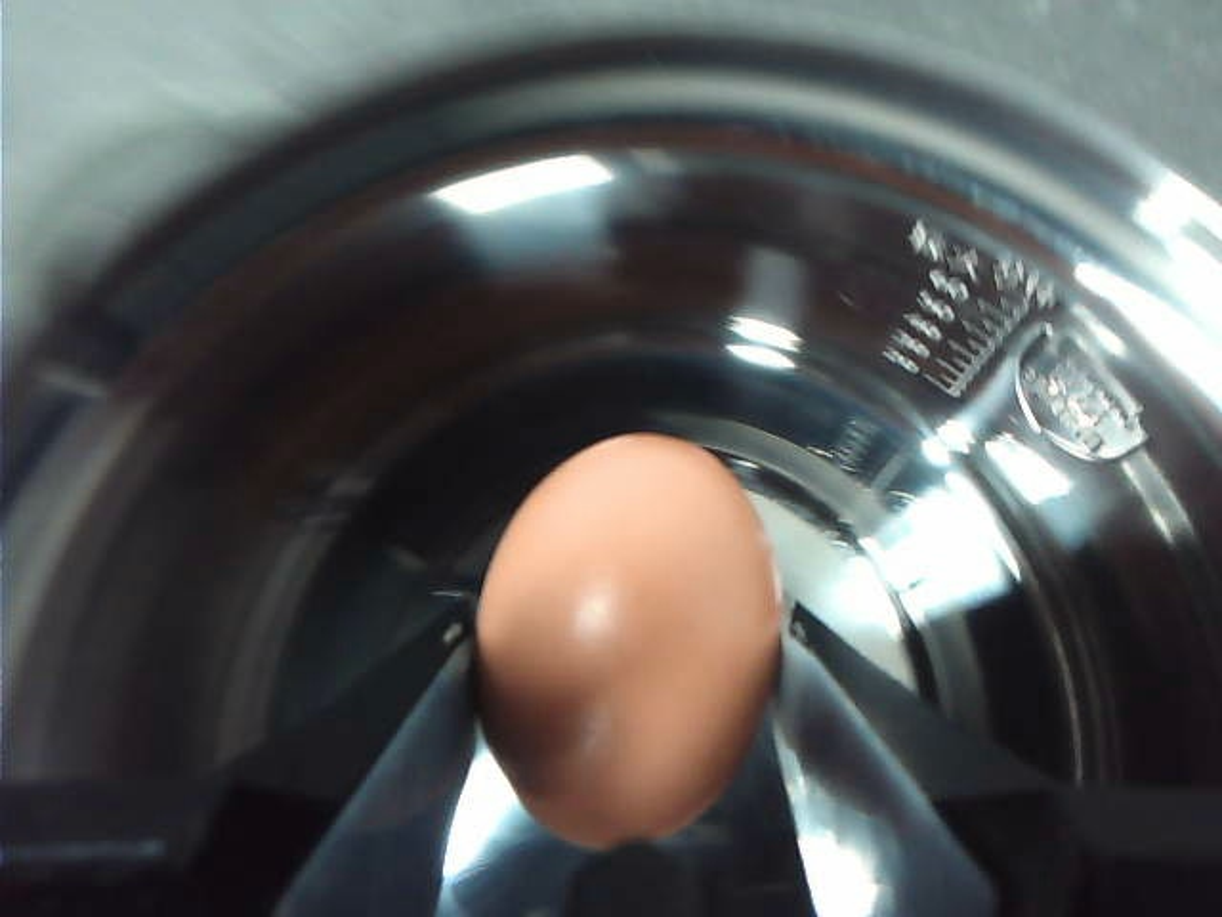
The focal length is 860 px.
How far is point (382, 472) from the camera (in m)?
0.216
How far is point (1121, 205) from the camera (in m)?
0.148
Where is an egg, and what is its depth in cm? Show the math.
Pixel: (631, 616)
Endpoints: (628, 436), (628, 839)
Span in pixels = 839 - 436 = 403 px
Real span ≈ 5.2 cm
Distance = focal length × real span / span in pixels = 860 × 5.2 / 403 = 11.1 cm
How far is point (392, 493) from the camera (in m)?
0.219
